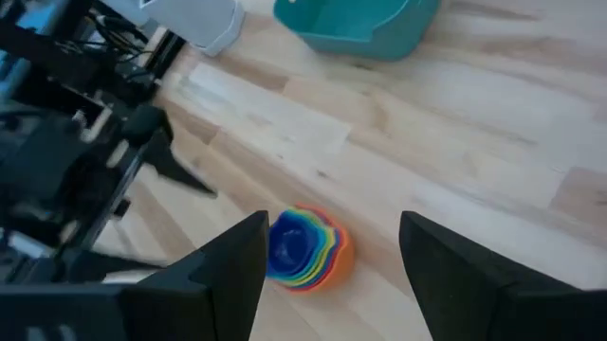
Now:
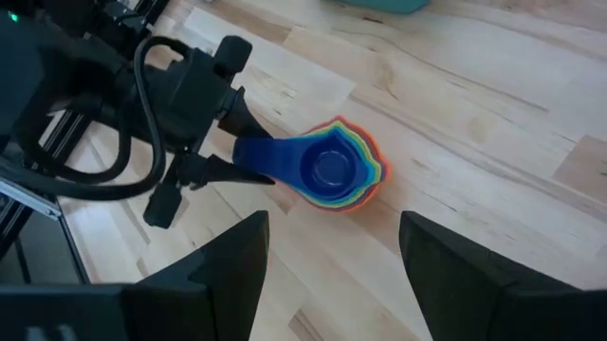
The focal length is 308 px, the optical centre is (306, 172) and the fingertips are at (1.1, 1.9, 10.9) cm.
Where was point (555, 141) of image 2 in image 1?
[545, 173]
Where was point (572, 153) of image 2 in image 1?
[563, 184]
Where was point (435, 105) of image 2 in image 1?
[428, 144]
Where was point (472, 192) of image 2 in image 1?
[471, 226]
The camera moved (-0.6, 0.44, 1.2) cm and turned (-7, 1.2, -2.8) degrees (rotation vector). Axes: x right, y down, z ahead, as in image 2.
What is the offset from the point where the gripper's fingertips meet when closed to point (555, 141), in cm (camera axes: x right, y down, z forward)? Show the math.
Same point in image 1: (545, 173)
Lens distortion: small
With the camera's turn undone = (545, 173) rotated by (7, -1.2, 2.8) degrees = (537, 147)
Parallax in x = 537 - 555 = -18 px
Pixels from centre = 537 - 306 = 231 px
Depth = (focal length * move right - pixels from centre * move ahead) / parallax = (308 * (-0.6) - 231 * 1.2) / (-18) = (-184.8 - 277.2) / (-18) = -462 / (-18) = 25.7 cm
Right of the camera: about 21.1 cm
Down from the camera: about -2.6 cm
From the fingertips = (right, down, depth) - fingertips = (21.1, -2.6, 25.7) - (1.1, 1.9, 10.9) = (20.0, -4.5, 14.8) cm
Between the fingers? no
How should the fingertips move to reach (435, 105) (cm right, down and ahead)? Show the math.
Same point in image 1: (428, 144)
Lens distortion: small
With the camera's turn undone = (428, 144) rotated by (7, -1.2, 2.8) degrees = (425, 112)
Parallax in x = 425 - 435 = -10 px
Pixels from centre = 425 - 306 = 119 px
Depth = (focal length * move right - pixels from centre * move ahead) / parallax = (308 * (-0.6) - 119 * 1.2) / (-10) = (-184.8 - 142.8) / (-10) = -327.6 / (-10) = 32.8 cm
Right of the camera = (x - centre x) * depth / focal length = (435 - 306) * 32.8 / 308 = 13.7 cm
Down from the camera = (y - centre y) * depth / focal length = (105 - 172) * 32.8 / 308 = -7.1 cm
From the fingertips = (right, down, depth) - fingertips = (13.7, -7.1, 32.8) - (1.1, 1.9, 10.9) = (12.6, -9.0, 21.9) cm
Between the fingers? no
